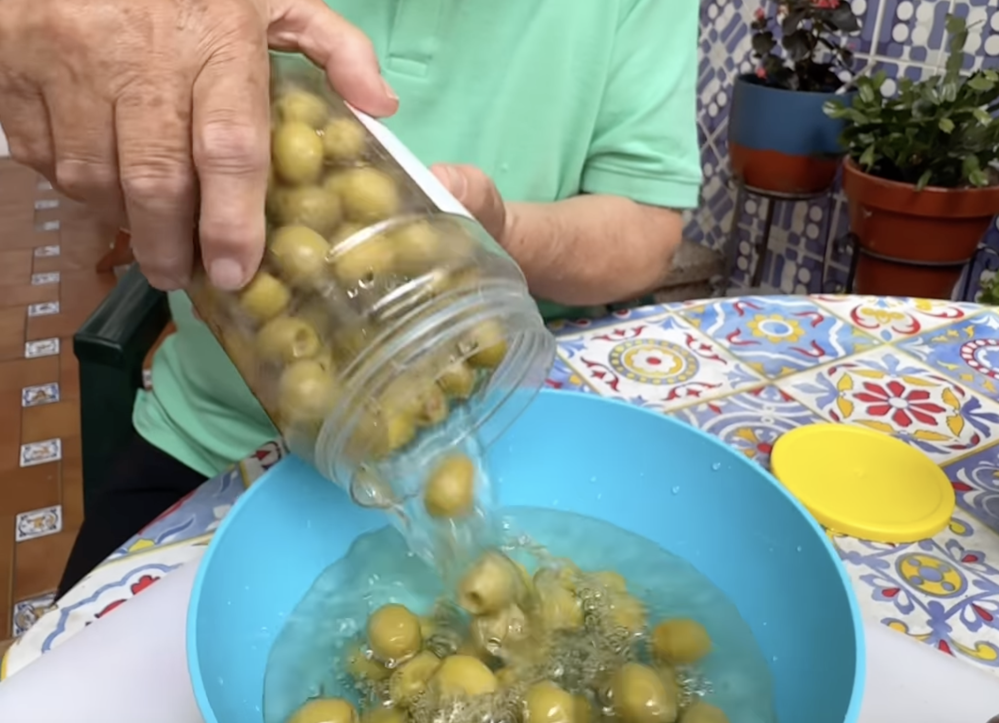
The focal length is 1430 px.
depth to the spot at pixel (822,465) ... 70.8 cm
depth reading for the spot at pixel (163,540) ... 65.6 cm
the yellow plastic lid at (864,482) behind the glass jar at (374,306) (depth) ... 14.8 cm
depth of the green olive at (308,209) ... 56.3 cm
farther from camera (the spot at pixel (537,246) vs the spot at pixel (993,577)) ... the spot at pixel (537,246)
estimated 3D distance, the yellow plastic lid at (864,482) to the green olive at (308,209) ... 31.2 cm
